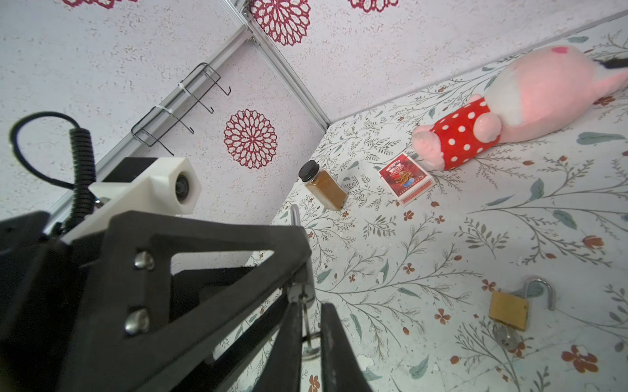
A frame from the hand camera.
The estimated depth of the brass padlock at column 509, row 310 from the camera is 7.7 inches.
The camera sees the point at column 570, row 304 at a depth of 7.1 inches.
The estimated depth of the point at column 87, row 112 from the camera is 18.0 inches.
